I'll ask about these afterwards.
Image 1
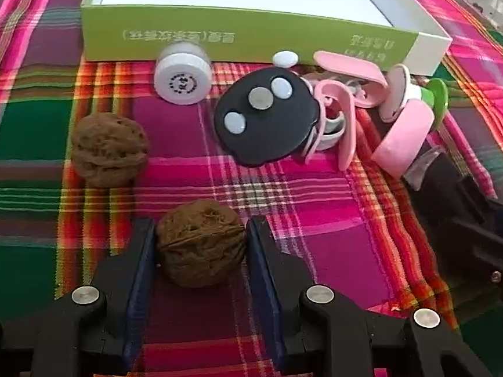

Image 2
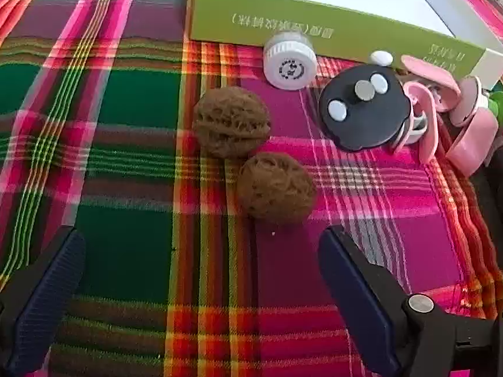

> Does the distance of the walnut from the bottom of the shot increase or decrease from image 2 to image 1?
decrease
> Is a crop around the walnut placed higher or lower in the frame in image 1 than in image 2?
lower
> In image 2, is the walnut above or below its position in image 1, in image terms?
above
